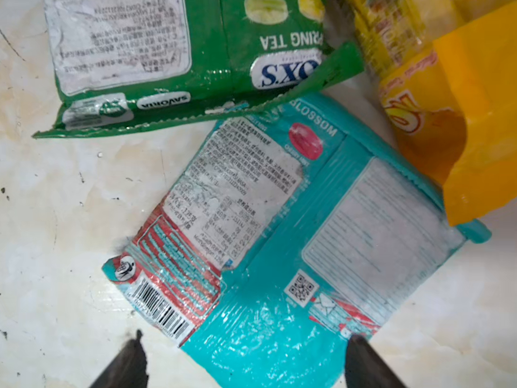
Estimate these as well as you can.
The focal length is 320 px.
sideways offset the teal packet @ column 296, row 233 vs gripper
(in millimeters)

25 millimeters right

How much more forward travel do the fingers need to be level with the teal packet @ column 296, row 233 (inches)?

2.2 inches

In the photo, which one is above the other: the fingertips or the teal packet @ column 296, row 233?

the teal packet @ column 296, row 233

